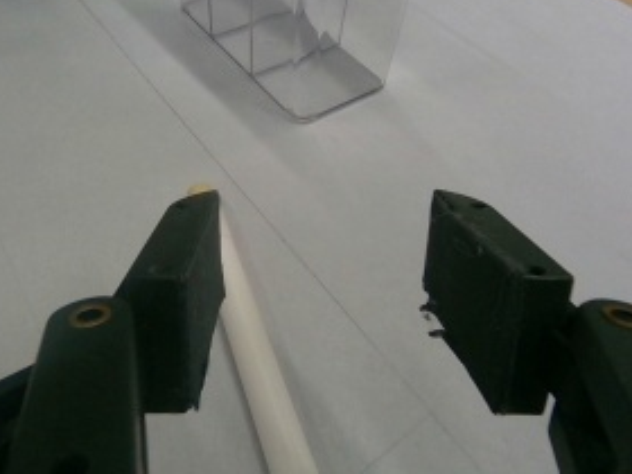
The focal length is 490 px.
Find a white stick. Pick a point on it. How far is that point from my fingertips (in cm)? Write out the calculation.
Where the fingertips would meet: pixel (320, 231), depth ≈ 11.2 cm
White stick: pixel (287, 452), depth ≈ 13.9 cm
Forward = object depth - fingertip depth = 13.9 - 11.2 = 2.7 cm
Right of the fingertips ≈ -0.7 cm
Down from the fingertips ≈ 6.5 cm
Total distance = √(forward² + right² + down²) = √(2.7² + (-0.7)² + 6.5²) = 7.1 cm
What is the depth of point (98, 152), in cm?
22.1
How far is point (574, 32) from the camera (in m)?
0.298
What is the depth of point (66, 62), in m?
0.261
